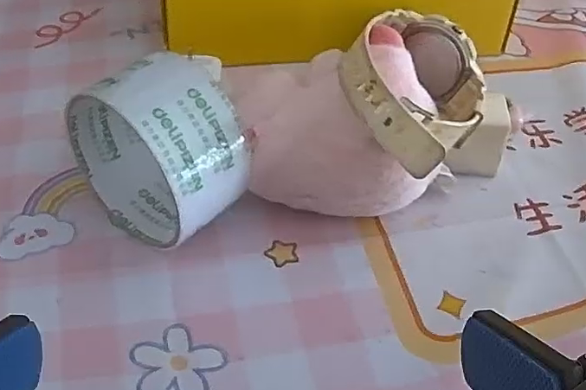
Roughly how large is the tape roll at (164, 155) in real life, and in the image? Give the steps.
Physical size ≈ 7.6 cm
Opposite edges: (125, 70), (206, 225)
Size in the image = √((206 - 125)² + (225 - 70)²) = 175 px
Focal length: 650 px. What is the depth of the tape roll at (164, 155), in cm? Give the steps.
Distance from the camera = focal length × physical size / size in the image = 650 × 7.6 / 175 = 28.2 cm
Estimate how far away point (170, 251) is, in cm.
31.0
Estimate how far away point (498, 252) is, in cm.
31.2
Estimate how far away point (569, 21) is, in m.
0.490
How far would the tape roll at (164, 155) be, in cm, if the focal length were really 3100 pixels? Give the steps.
Distance from the camera = focal length × physical size / size in the image = 3100 × 7.6 / 175 = 134.6 cm
